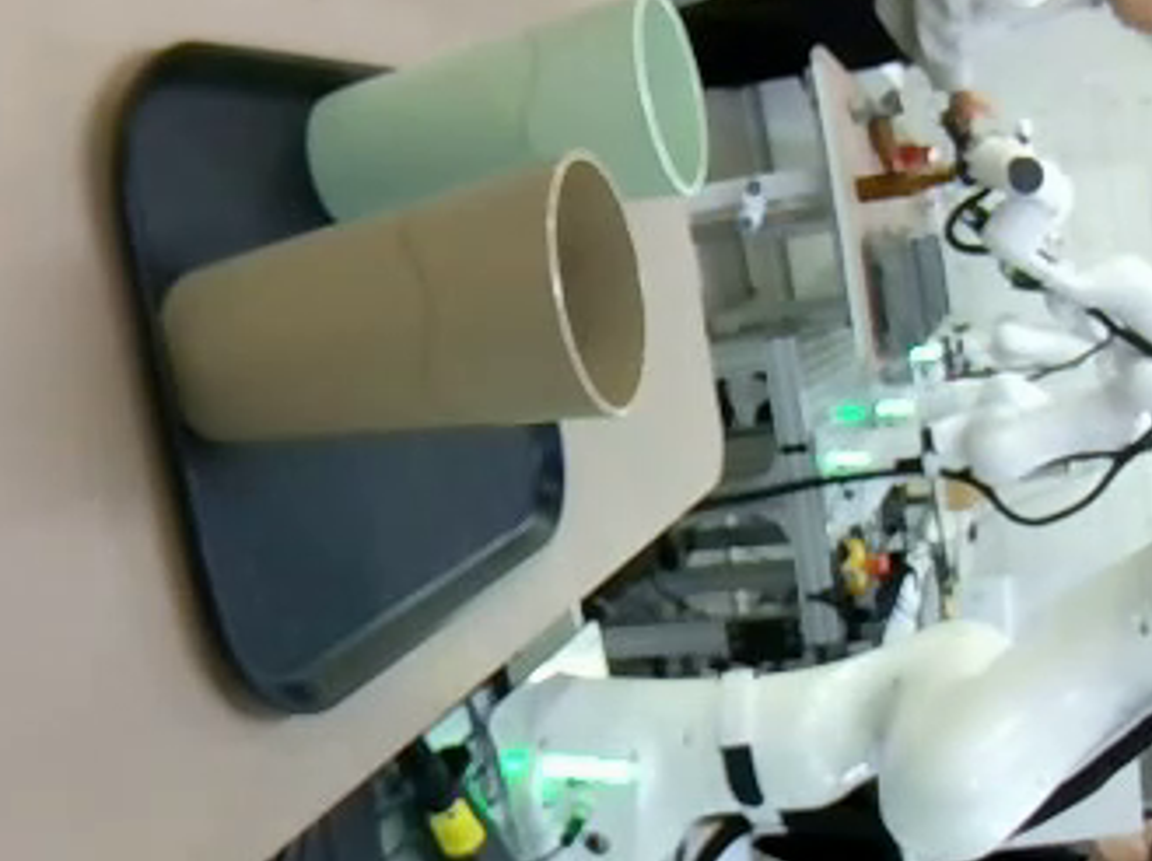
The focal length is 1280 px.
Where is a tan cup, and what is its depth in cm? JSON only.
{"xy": [477, 309], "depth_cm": 37.5}
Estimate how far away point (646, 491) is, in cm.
91.6
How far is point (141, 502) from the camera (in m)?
0.426
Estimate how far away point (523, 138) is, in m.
0.483
